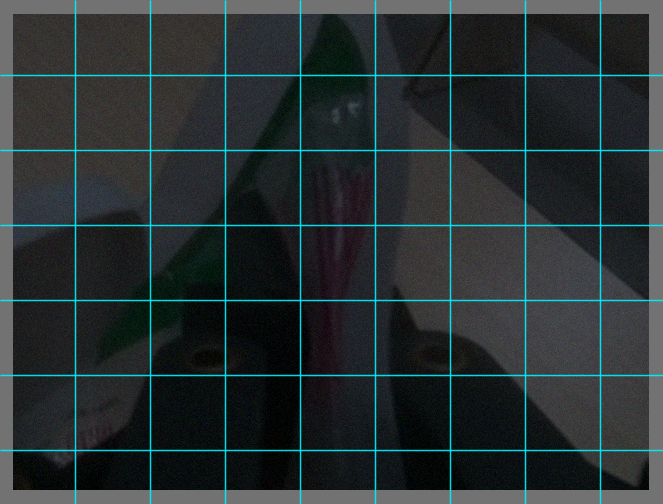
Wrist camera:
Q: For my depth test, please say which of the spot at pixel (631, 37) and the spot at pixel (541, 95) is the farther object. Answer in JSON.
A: {"answer": "spot at pixel (541, 95)"}
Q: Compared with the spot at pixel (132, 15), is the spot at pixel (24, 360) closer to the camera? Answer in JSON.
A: {"answer": true}
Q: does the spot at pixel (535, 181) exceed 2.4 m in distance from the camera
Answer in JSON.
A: {"answer": false}
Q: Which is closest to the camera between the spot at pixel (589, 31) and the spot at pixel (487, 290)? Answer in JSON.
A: {"answer": "spot at pixel (487, 290)"}
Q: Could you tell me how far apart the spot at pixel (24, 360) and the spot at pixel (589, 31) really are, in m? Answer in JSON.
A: {"answer_m": 1.61}
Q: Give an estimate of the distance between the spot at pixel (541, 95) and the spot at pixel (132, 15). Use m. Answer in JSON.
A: {"answer_m": 1.80}
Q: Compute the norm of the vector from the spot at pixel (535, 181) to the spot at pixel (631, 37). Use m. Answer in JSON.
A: {"answer_m": 0.40}
